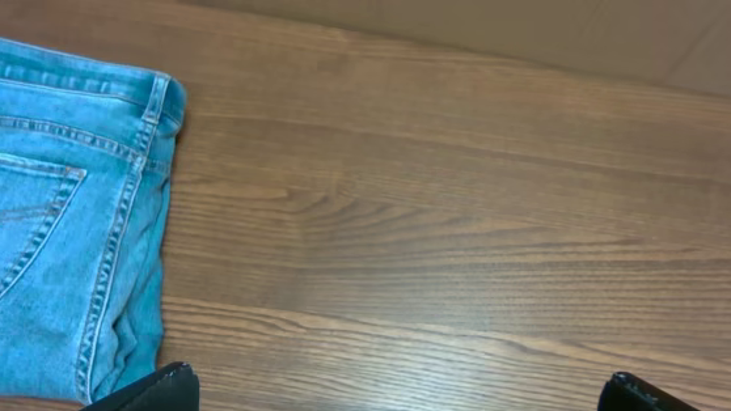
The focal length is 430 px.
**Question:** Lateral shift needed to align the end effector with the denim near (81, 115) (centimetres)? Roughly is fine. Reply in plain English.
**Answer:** The lateral move that lines the hand up with the denim near (81, 115) is 28 centimetres left.

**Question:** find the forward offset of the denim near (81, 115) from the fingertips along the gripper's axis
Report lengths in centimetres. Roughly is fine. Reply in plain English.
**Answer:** The remaining forward travel before the fingers are even with the denim near (81, 115) is 30 centimetres.

